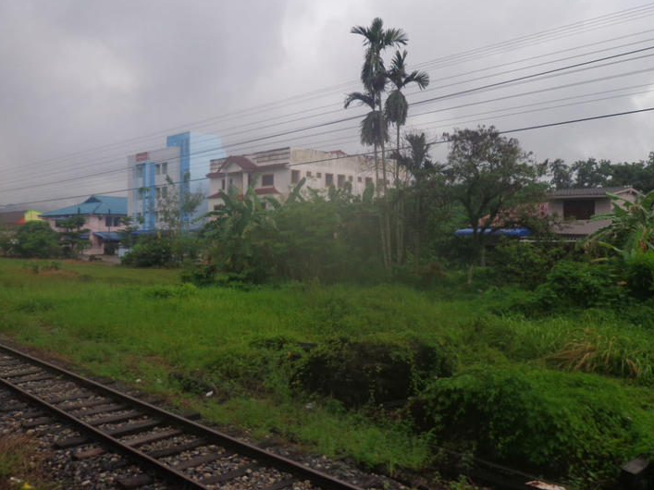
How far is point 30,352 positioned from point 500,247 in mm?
13774

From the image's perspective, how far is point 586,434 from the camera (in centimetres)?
541

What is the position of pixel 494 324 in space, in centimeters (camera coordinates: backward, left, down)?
(-957, -321, 152)

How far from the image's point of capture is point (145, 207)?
158 ft

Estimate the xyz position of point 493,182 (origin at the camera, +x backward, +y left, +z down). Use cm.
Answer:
(-1652, -560, -211)

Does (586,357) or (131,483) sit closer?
(131,483)

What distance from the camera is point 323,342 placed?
958 cm

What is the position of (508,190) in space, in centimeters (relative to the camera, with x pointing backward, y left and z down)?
(-1665, -614, -184)

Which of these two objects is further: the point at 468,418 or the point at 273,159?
the point at 273,159

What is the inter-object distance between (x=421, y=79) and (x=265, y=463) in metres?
15.4

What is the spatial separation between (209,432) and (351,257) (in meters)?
13.5

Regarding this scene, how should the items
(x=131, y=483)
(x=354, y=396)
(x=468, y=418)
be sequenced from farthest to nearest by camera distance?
(x=354, y=396), (x=468, y=418), (x=131, y=483)

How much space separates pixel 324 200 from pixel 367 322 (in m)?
9.67

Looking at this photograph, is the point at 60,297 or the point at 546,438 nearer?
the point at 546,438

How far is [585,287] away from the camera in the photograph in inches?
455

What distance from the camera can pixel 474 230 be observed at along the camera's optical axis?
59.3 ft

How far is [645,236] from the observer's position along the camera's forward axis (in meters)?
13.0

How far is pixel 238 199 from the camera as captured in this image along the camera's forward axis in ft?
71.0

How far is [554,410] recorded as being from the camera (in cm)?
525

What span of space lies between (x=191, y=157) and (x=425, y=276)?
3287 centimetres

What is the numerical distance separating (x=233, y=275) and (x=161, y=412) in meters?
12.9

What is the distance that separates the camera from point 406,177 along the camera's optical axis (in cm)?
1956

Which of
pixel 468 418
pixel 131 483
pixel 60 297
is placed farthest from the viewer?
pixel 60 297
